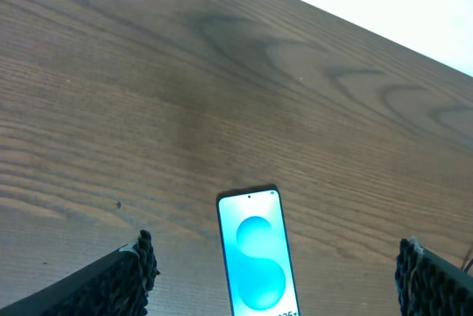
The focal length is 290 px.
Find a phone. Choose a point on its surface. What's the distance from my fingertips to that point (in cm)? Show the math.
Where the fingertips would meet: at (276, 259), depth ≈ 9.5 cm
Phone: at (260, 276), depth ≈ 31.3 cm
Ahead = object depth − fingertip depth = 31.3 − 9.5 = 21.8 cm
Right of the fingertips ≈ -1.9 cm
Down from the fingertips ≈ 9.6 cm
Straight-line distance = √(ahead² + right² + down²) = √(21.8² + (-1.9)² + 9.6²) = 23.9 cm
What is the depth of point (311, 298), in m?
0.340
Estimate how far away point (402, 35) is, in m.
0.458
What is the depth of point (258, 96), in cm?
36.5
